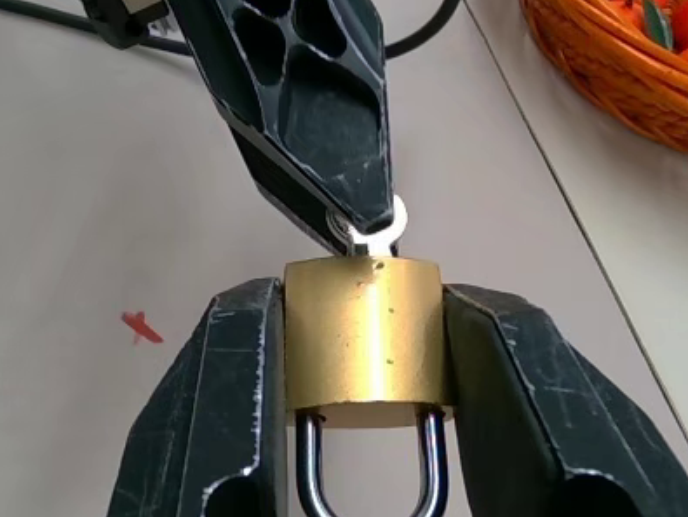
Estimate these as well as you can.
Work out how far the surface at (328, 228) is from the camera's viewpoint.
(1) 10.6 centimetres (2) 16.0 centimetres
(1) 10.6 centimetres
Does the key at (397, 216) sit beyond the 6 centimetres mark from the camera?
(1) No (2) Yes
(2) Yes
What's the straight distance from the surface at (324, 291) over to the brass padlock at (364, 331) (centimeters)?
0.9 centimetres
Say which is nearer to the lens: the surface at (584, 317) or the surface at (324, 291).
(1) the surface at (324, 291) (2) the surface at (584, 317)
(1) the surface at (324, 291)
Tell me how far into the scene the brass padlock at (364, 331) sits, measured from the camera.
(1) 5.3 centimetres (2) 9.5 centimetres (3) 1.7 centimetres (4) 3.0 centimetres
(2) 9.5 centimetres
